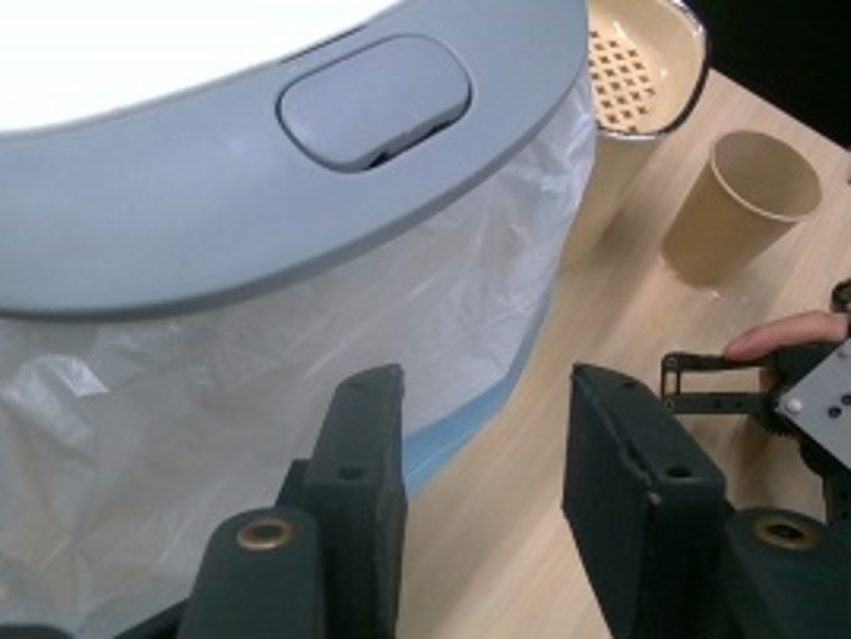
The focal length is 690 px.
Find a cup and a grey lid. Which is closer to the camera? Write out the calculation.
Cup: at (716, 223), depth ≈ 42.0 cm
Grey lid: at (153, 210), depth ≈ 11.0 cm
Compare the depths: 11.0 < 42.0
Closer to the camera: grey lid
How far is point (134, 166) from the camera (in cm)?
11.1
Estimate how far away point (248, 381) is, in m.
0.133
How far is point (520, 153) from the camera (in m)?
0.152
